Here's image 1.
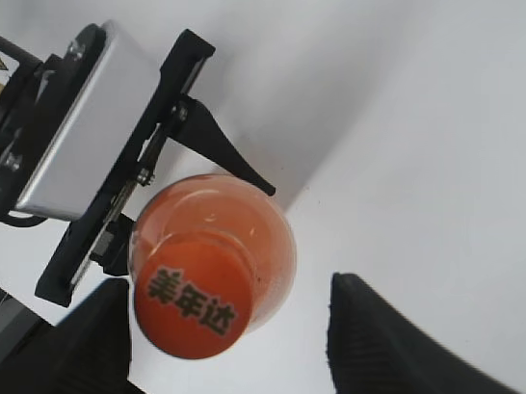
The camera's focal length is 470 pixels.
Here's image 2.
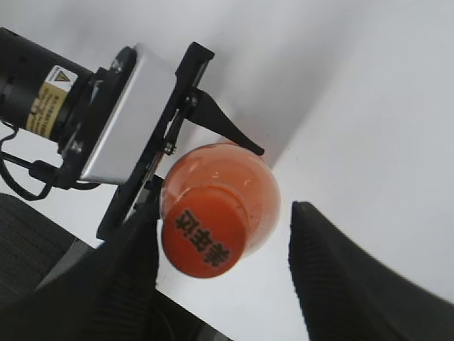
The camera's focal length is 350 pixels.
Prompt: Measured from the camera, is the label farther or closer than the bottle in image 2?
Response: farther

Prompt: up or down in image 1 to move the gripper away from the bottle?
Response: down

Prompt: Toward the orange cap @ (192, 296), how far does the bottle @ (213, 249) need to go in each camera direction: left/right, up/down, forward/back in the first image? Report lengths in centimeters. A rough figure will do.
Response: left: 0 / down: 1 / back: 0

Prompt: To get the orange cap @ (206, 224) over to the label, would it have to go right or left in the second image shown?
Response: left

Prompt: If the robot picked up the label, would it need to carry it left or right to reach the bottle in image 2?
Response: right

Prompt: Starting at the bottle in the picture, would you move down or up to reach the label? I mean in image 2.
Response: up

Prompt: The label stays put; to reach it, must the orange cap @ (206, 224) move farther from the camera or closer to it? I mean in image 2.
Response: farther

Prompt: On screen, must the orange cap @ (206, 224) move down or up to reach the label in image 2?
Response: up

